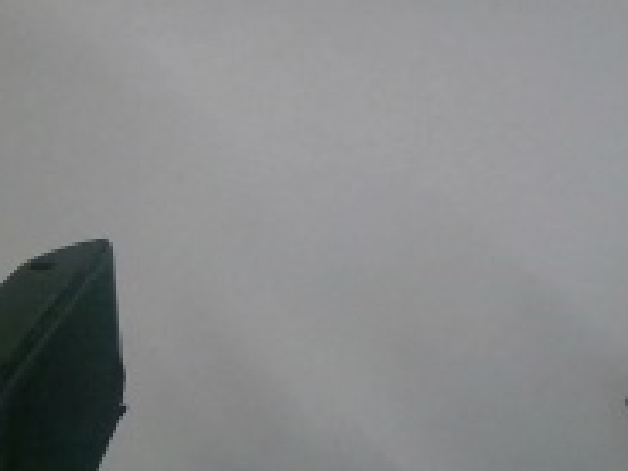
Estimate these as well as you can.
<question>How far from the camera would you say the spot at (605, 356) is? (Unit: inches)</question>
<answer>6.2</answer>
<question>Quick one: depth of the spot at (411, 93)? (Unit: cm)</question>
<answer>20.8</answer>
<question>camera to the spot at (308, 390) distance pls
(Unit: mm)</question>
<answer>155</answer>
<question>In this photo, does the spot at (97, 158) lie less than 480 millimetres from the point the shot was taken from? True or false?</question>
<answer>True</answer>
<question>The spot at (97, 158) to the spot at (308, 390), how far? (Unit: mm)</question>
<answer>88</answer>
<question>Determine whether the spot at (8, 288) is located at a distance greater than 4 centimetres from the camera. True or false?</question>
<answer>True</answer>
